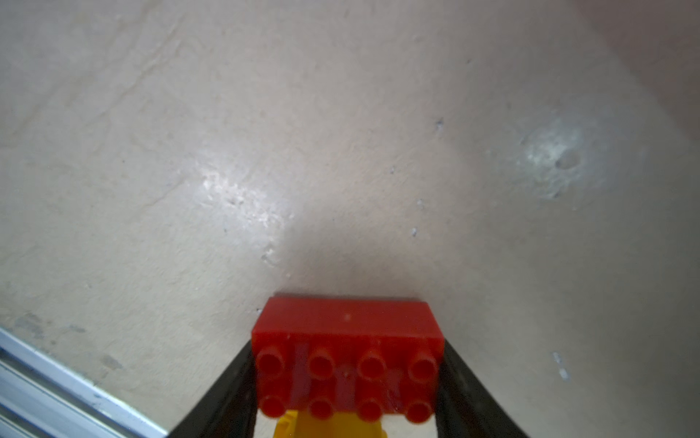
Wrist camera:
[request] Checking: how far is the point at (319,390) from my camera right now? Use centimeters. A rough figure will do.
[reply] I'd say 8 centimeters.
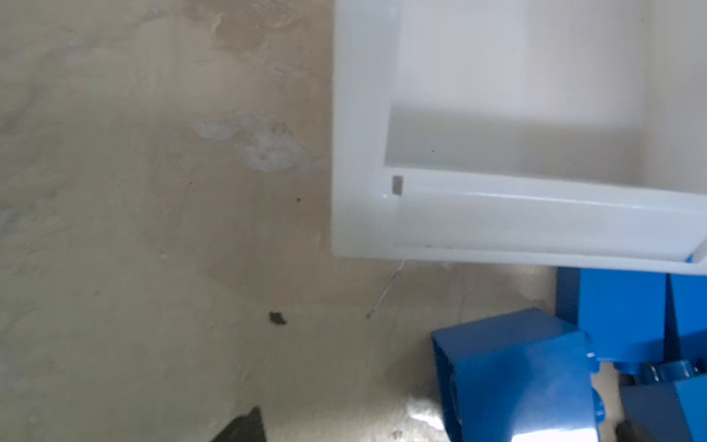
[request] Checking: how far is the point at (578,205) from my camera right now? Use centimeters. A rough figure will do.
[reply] I'd say 10 centimeters.
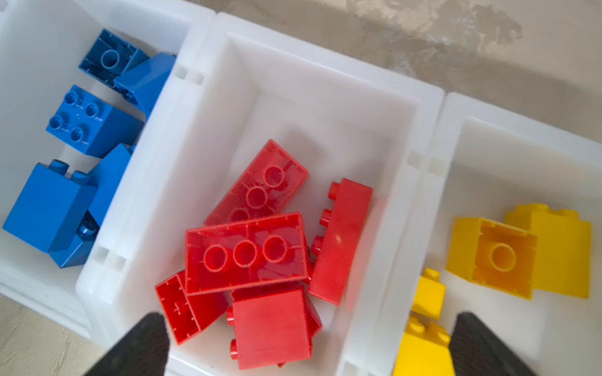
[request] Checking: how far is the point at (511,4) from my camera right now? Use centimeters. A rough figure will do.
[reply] I'd say 24 centimeters.
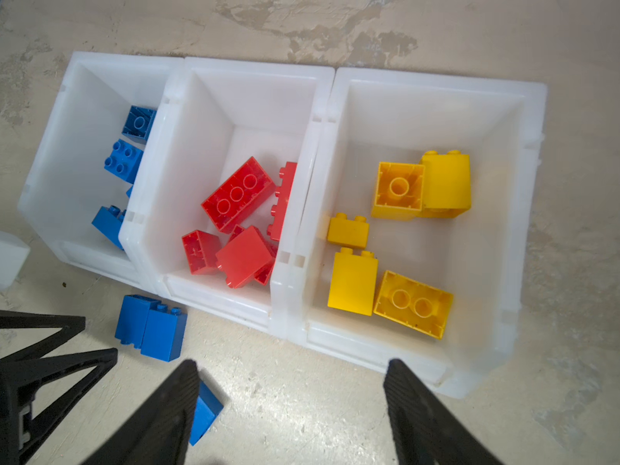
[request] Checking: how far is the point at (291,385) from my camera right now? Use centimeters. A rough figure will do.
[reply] I'd say 23 centimeters.
